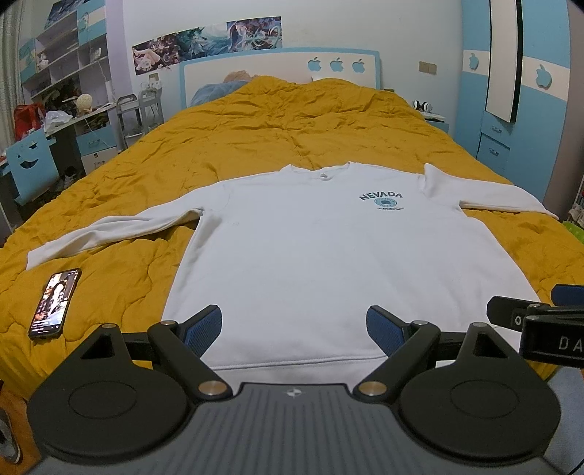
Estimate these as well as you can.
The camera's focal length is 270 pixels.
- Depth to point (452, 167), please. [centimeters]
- ~69.1 cm.
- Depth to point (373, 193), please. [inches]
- ~22.3 in.
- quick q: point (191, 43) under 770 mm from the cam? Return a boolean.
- False
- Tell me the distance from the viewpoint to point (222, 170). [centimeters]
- ~71.5 cm.
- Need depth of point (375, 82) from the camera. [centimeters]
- ~177.8 cm.
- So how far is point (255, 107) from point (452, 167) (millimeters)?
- ~1132 mm.
